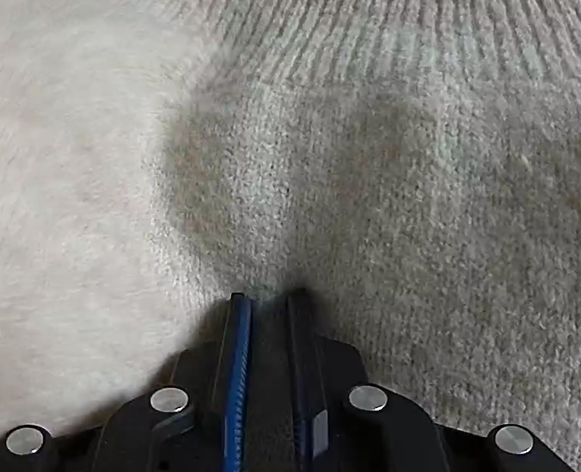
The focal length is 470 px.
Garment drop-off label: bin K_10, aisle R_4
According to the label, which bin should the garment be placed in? K_10
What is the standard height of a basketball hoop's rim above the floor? 10 feet (about 3.05 metres)
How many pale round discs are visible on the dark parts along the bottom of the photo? Four
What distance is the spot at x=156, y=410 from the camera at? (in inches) Roughly 2.8 inches.
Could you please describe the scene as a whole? The photo is a close view of soft grey knitted fabric, with a ribbed band running across the top and a paler, blurrier area on the left. Two dark gripper fingers, one with a blue face, reach in from the bottom edge and appear to press against the fabric.
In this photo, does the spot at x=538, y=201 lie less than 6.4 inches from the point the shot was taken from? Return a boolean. True
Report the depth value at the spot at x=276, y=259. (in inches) Roughly 4.6 inches.
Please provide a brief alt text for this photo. Gripper fingers against grey knitted fabric
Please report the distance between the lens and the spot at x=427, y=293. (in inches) Roughly 4.0 inches.
